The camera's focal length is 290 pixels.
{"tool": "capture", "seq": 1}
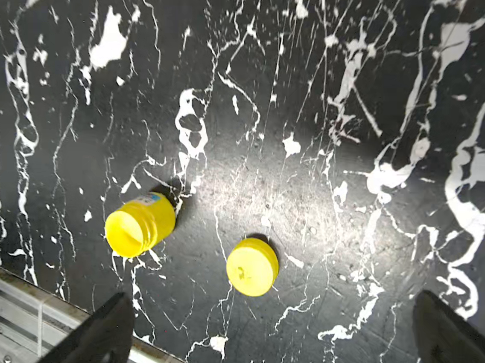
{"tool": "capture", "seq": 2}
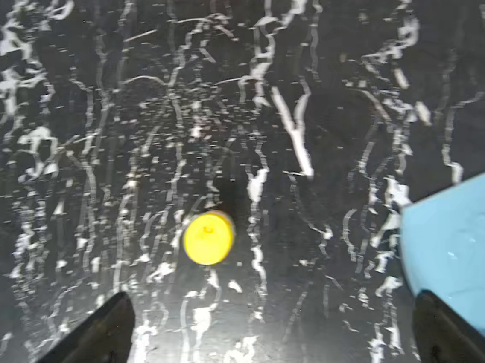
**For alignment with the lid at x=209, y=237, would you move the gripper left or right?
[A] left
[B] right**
A

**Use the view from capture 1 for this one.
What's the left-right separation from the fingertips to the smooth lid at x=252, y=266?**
Left by 1.6 centimeters.

